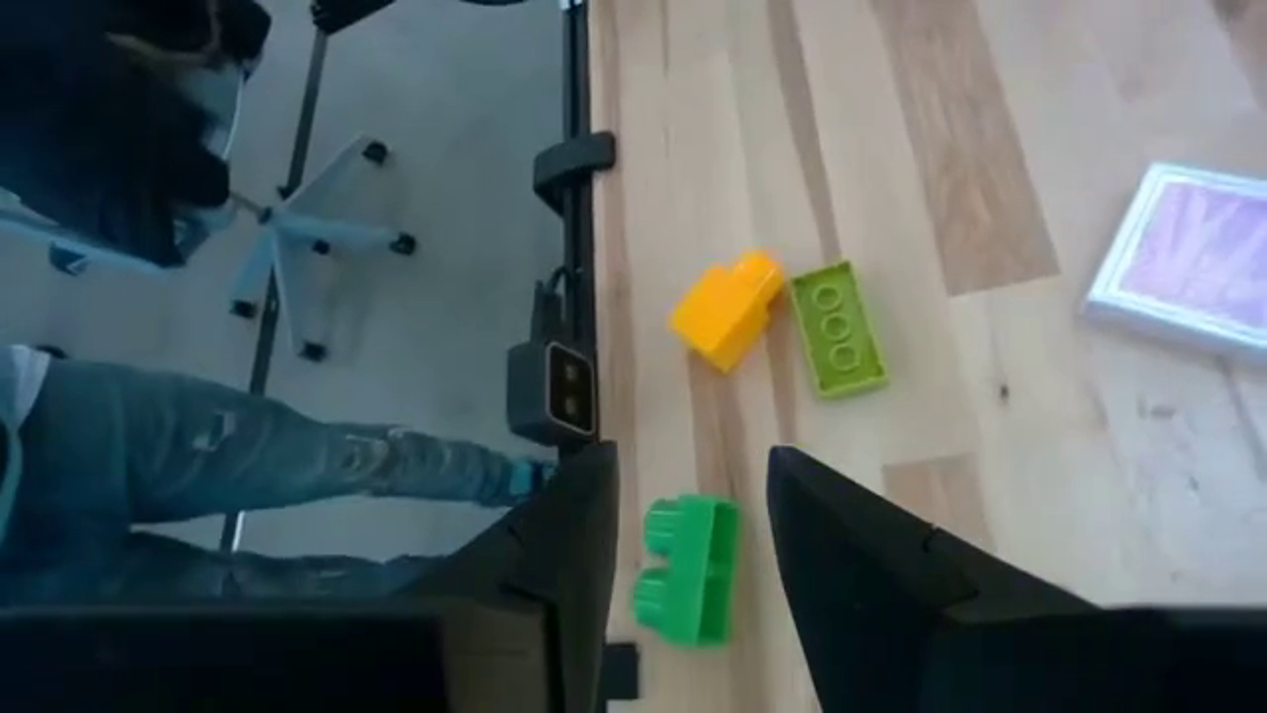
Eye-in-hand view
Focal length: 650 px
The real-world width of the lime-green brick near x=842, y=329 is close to 1.2 inches.
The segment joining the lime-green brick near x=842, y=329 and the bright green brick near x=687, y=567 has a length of 5.2 inches.
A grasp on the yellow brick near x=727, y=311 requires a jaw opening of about 1.6 inches.
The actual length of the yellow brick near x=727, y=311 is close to 2.4 inches.
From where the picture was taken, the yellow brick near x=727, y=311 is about 12.4 inches away.
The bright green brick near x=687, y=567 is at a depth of 11.1 inches.
